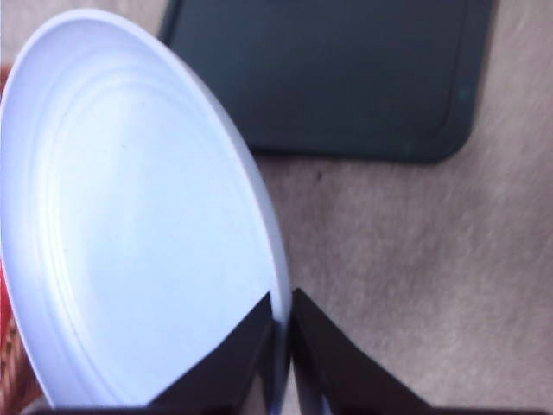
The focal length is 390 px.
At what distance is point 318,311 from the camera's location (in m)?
0.106

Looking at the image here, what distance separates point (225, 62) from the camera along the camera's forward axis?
12.11 inches

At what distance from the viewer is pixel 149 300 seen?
0.178 m

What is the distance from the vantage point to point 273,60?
286 mm

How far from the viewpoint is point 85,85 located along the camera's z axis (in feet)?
0.541

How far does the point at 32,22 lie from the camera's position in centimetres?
47.7

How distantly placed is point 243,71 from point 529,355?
25.2cm

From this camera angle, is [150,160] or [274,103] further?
[274,103]

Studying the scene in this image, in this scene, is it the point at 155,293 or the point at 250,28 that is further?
the point at 250,28

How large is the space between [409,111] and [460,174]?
0.047 meters

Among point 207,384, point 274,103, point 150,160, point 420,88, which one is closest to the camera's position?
point 207,384

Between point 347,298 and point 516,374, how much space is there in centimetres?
8.7

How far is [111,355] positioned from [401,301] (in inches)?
6.02

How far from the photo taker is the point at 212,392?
0.227 ft

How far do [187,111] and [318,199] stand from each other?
0.129 meters

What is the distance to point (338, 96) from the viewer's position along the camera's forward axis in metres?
0.254

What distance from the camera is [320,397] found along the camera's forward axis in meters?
0.073

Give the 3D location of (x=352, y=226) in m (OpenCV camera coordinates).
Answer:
(0.041, 0.012, 0.234)

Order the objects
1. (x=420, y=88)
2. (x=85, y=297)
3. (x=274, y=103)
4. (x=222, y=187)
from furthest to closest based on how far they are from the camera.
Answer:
(x=274, y=103) > (x=420, y=88) > (x=85, y=297) > (x=222, y=187)

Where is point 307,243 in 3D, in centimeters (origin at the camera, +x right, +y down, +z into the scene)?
(1.5, 2.3, 24.5)

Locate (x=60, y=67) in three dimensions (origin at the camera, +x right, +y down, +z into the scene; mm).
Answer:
(-91, -57, 160)

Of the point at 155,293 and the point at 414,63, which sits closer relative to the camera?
the point at 155,293

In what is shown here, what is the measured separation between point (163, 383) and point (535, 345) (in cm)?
16.9
